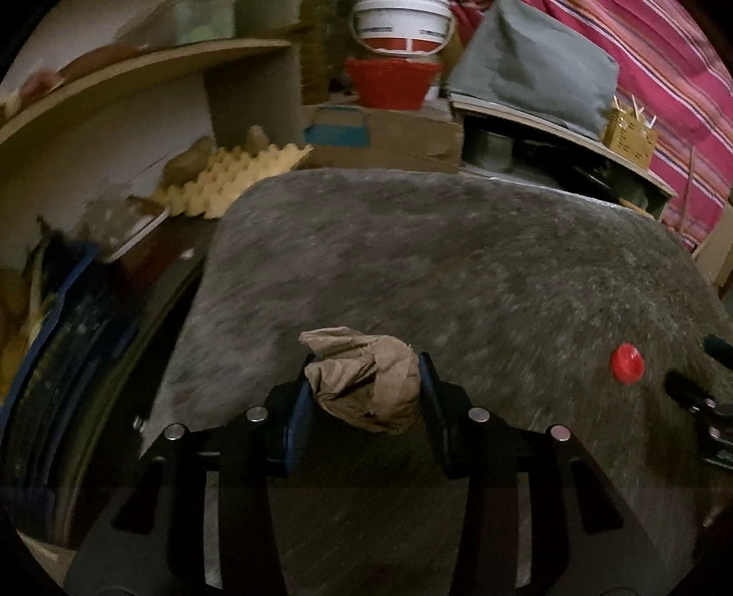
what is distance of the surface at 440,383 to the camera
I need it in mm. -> 93 millimeters
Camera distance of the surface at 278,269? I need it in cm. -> 20 centimeters
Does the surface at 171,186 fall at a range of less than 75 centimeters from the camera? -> yes
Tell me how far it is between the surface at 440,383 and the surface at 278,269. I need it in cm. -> 15 centimeters
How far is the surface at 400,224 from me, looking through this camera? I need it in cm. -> 24 centimeters
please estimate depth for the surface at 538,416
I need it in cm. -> 13 centimeters
